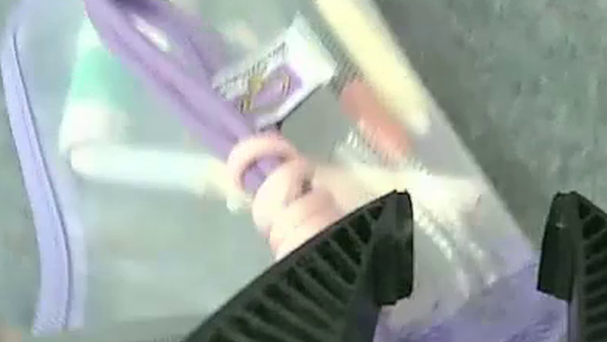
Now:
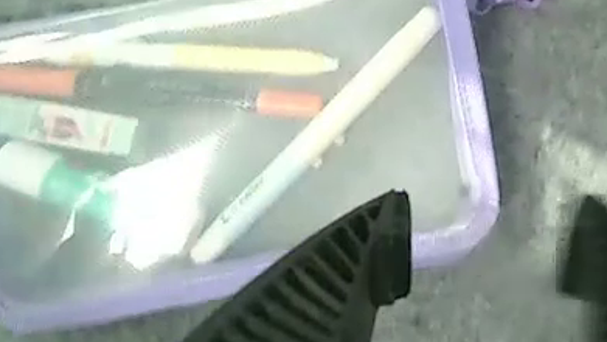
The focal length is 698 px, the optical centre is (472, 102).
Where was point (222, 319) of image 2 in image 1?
on the gripper
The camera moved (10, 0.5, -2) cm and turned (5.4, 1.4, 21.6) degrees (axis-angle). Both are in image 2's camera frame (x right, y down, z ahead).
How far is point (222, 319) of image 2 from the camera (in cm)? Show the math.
Same point in image 1: it moves with the camera, so can't triangulate
Depth ≈ 9.7 cm
